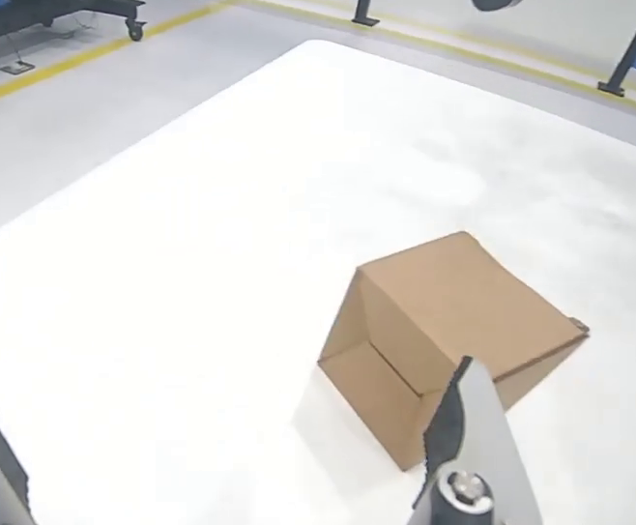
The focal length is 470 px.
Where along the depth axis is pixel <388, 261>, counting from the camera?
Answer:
24.6 cm
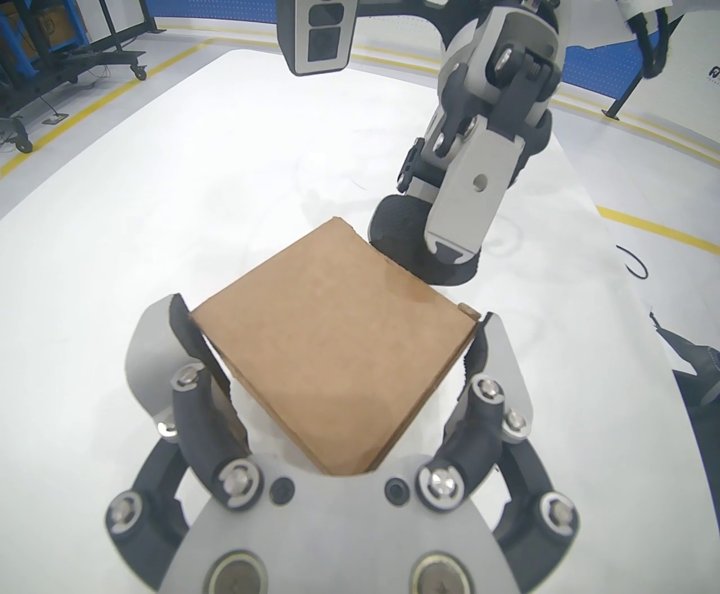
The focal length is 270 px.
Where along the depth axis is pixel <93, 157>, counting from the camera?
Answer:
25.8 cm
